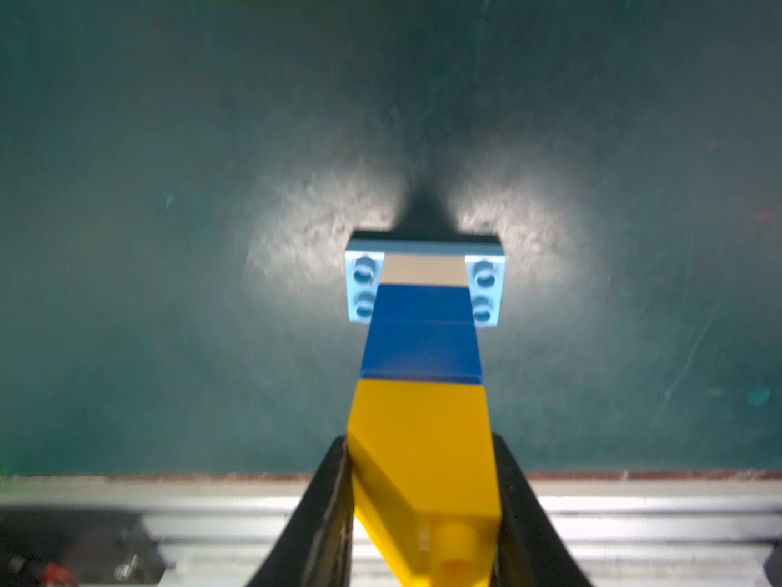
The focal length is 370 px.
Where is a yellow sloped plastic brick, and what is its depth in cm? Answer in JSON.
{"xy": [420, 439], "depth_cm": 8.5}
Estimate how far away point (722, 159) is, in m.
0.137
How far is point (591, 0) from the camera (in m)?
0.118
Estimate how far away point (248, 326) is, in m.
0.177
